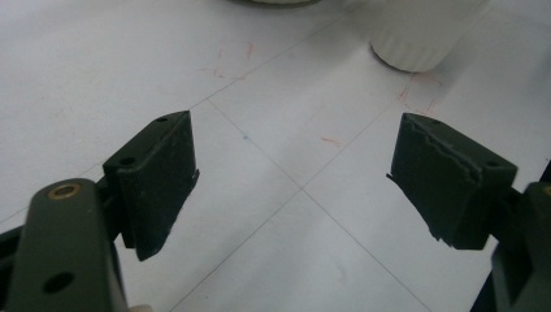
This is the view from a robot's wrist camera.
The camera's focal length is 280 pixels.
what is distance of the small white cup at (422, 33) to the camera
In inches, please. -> 7.8 inches
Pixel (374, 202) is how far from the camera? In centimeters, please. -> 17.2 centimeters
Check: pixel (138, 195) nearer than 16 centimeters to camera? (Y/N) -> Y
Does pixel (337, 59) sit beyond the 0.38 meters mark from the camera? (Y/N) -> N
